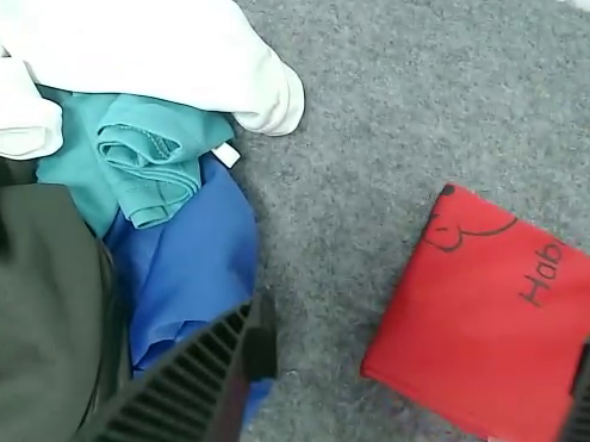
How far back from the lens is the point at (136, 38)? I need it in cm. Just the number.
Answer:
27.6
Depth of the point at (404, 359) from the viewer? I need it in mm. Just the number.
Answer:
295
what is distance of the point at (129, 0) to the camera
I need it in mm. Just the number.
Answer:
281
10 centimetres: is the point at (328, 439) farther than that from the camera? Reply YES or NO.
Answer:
YES.
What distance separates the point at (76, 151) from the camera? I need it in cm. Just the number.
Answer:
27.1
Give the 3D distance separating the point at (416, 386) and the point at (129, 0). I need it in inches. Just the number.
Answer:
10.0
